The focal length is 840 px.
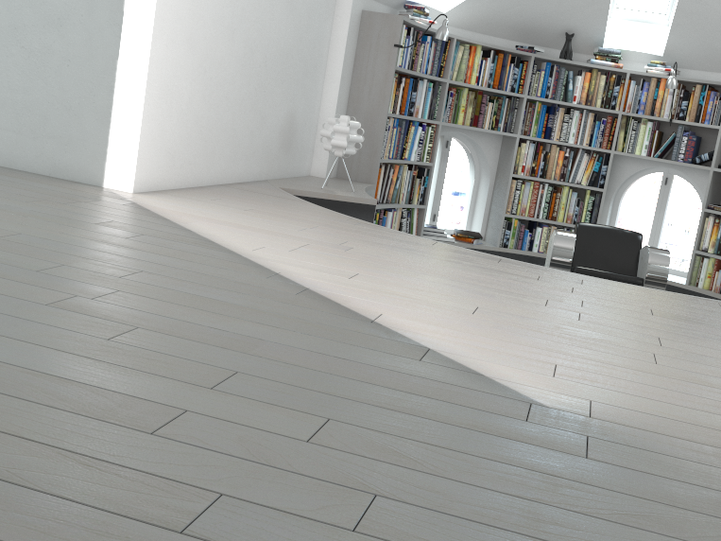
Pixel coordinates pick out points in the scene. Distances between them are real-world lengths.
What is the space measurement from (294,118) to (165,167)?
1.81 metres

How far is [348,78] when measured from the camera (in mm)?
6667

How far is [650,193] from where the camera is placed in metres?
30.5

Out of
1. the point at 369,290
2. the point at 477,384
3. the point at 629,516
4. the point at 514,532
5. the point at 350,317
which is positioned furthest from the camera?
the point at 369,290

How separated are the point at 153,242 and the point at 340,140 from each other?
2874 millimetres

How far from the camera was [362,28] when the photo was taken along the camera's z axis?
262 inches

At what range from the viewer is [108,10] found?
13.4 feet

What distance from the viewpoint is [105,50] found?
412 cm

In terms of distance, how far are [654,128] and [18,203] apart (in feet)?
20.2

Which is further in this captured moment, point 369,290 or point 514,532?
point 369,290

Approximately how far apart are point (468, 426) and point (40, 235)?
5.93ft

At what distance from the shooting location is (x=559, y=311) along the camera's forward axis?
119 inches

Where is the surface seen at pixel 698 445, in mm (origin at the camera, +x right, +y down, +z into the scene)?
(745, 386, 1831)

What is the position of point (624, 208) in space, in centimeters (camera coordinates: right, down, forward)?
(977, -229, 3055)

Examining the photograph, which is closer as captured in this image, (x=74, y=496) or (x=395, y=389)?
(x=74, y=496)

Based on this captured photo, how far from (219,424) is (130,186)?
2.86m

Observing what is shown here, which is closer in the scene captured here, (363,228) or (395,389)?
(395,389)

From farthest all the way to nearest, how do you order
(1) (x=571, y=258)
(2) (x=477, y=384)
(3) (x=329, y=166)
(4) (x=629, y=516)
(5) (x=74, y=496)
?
(3) (x=329, y=166), (1) (x=571, y=258), (2) (x=477, y=384), (4) (x=629, y=516), (5) (x=74, y=496)

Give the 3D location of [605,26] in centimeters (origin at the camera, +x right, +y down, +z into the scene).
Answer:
(231, -230, 772)

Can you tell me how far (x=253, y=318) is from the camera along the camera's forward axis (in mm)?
2289

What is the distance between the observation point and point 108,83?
4144 millimetres

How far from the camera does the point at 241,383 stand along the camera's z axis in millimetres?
1779

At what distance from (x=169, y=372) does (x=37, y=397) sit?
0.30 m
